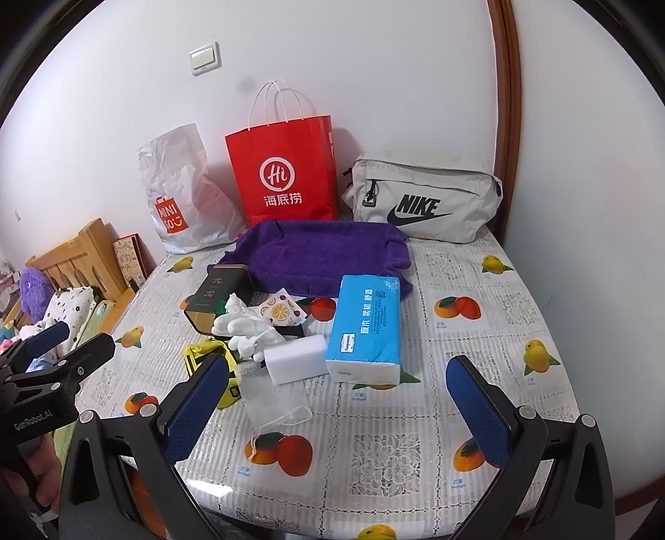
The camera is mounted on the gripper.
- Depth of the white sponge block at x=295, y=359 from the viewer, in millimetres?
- About 300 millimetres.
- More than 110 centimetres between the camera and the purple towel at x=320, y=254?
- no
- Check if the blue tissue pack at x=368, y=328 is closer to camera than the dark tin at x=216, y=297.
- yes
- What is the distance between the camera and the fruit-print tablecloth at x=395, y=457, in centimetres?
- That's 23.1 centimetres.
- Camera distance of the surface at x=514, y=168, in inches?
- I'd say 21.3 inches.
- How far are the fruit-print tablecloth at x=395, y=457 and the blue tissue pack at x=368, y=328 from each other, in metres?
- Straight line: 0.161 metres.
